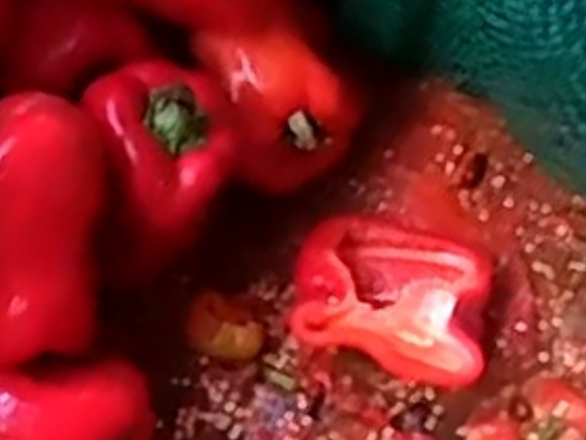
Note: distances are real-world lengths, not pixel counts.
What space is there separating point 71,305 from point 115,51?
134 millimetres

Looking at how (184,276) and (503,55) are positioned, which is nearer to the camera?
(503,55)

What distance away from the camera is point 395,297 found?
60.5 centimetres

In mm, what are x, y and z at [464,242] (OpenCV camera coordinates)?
(84, 12, 627)

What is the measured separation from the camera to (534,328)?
24.54 inches

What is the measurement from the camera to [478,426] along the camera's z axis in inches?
23.63

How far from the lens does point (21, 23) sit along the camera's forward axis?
23.21 inches

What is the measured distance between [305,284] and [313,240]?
2.4 cm

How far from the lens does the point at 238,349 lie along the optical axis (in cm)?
60.4

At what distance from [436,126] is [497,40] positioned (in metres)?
0.105

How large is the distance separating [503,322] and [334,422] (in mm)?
101

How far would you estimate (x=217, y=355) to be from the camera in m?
0.601

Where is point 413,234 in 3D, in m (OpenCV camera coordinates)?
(0.059, 0.008, 0.630)

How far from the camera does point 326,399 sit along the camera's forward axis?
1.979 feet

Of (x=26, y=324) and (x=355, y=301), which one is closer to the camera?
(x=26, y=324)

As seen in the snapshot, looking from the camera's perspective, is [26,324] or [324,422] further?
[324,422]

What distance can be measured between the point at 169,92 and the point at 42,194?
77mm

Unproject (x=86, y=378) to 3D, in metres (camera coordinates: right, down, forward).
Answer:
(-0.087, 0.067, 0.524)

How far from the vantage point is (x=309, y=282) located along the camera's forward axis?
0.611 m

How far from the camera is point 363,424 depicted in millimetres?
594

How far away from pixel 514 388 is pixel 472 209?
9.5 centimetres
